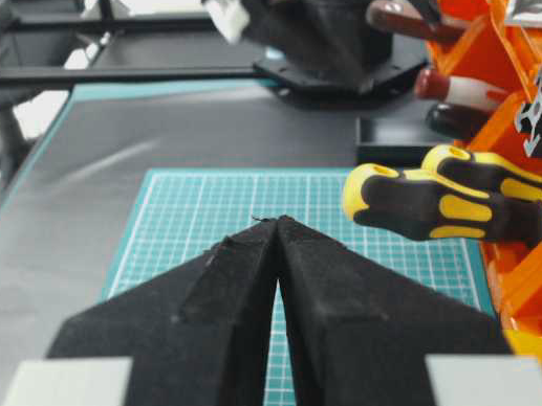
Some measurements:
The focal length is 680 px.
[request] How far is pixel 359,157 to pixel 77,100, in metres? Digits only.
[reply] 0.313
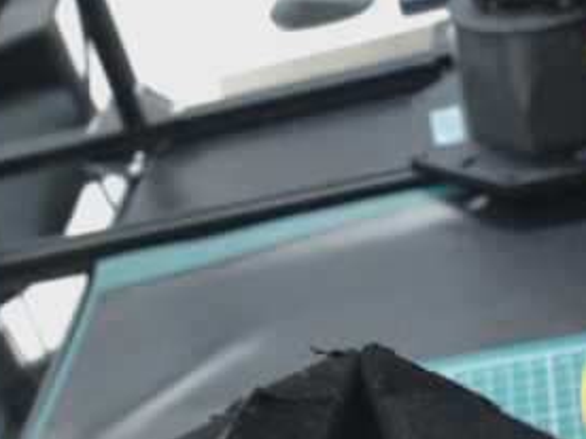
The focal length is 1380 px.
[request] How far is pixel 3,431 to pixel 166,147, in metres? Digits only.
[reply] 0.945
